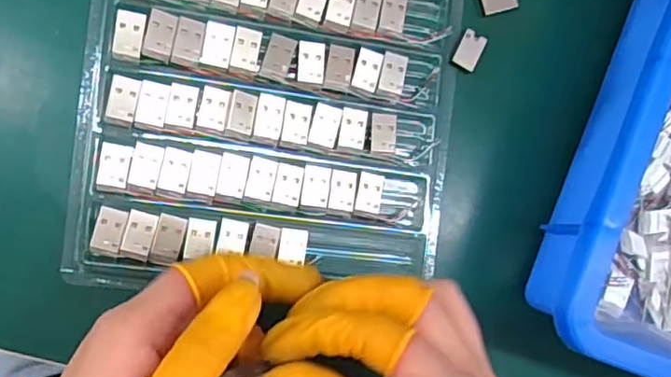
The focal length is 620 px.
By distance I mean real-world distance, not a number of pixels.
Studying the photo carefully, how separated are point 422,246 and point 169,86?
13.5 centimetres

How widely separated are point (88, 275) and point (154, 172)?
0.05 meters

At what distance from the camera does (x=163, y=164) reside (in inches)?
10.33

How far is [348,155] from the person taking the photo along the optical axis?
0.930ft

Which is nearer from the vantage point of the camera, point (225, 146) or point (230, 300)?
point (230, 300)

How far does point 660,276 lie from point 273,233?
0.19 m

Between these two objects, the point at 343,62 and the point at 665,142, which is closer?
the point at 343,62

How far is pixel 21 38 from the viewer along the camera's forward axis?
0.26 meters

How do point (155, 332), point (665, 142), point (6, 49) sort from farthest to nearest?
1. point (665, 142)
2. point (6, 49)
3. point (155, 332)

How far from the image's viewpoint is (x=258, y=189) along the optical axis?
0.27 m

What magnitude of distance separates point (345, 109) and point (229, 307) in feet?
0.38

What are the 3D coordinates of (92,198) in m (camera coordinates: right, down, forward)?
(-0.102, 0.004, 0.255)

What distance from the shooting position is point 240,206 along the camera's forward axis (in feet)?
0.89

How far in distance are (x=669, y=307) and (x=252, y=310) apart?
21.9cm

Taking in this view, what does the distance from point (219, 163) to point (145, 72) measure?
0.164 ft

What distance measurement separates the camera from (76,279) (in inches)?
10.22

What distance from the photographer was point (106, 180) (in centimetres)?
25.7

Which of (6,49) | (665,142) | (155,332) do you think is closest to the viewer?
(155,332)

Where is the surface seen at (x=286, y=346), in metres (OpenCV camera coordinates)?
(-0.018, 0.058, 0.222)

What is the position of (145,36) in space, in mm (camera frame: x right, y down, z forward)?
(-81, -64, 262)

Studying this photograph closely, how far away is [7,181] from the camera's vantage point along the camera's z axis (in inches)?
10.05

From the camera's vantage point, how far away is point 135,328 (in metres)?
0.20
